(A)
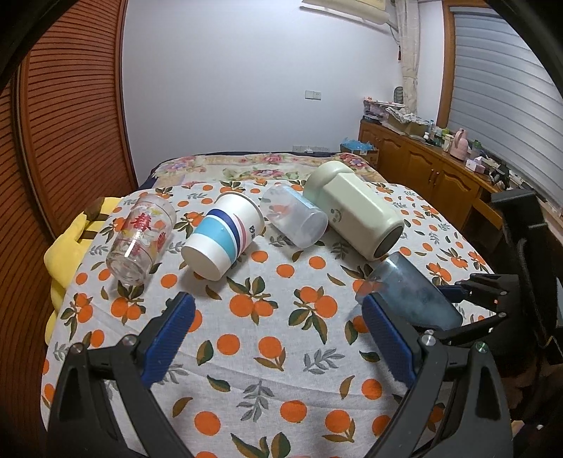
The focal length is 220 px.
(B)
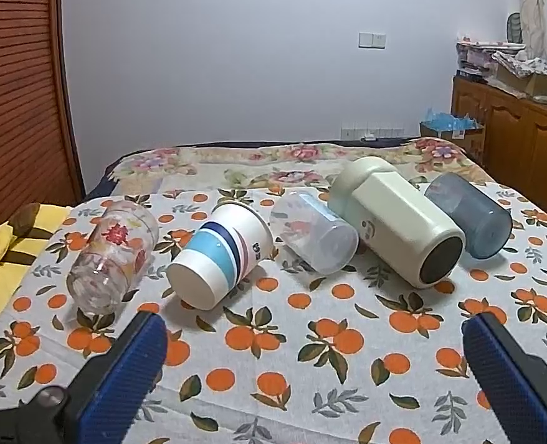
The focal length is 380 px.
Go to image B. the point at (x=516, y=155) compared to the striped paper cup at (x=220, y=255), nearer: The striped paper cup at (x=220, y=255)
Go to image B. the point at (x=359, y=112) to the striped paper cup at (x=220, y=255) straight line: 86.0 inches
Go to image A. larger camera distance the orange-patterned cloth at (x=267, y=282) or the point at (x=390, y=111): The point at (x=390, y=111)
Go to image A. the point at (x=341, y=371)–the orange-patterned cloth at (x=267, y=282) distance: 4.8 inches
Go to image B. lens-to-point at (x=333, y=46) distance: 82.2 inches
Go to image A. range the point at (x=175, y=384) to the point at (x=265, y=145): 87.7 inches
